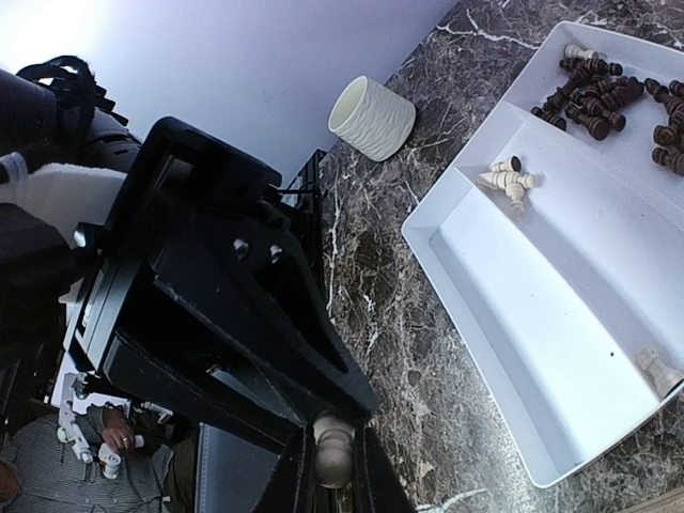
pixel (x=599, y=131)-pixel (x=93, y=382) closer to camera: pixel (x=599, y=131)
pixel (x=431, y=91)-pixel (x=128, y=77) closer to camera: pixel (x=431, y=91)
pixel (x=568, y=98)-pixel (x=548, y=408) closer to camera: pixel (x=548, y=408)
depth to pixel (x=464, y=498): 22.1 cm
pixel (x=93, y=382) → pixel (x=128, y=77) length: 88.0 cm
